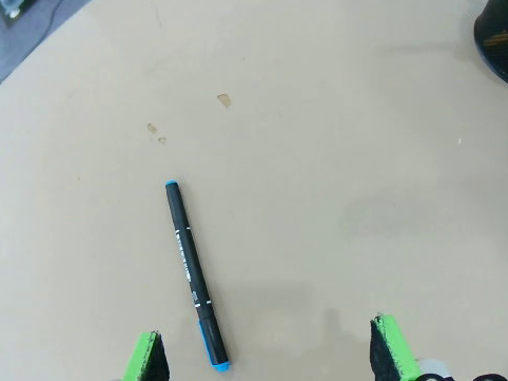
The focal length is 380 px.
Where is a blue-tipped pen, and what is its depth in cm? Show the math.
Position in the image: (195, 274)
Endpoints: (167, 181), (222, 370)
Span in pixels = √((222 − 167)² + (370 − 181)²) = 197 px
Physical span ≈ 13.0 cm
Depth = focal length × physical span ÷ span in pixels = 380 × 13.0 ÷ 197 = 25.1 cm
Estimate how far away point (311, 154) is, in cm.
24.9
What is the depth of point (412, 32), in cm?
24.6
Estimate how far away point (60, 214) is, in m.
0.276
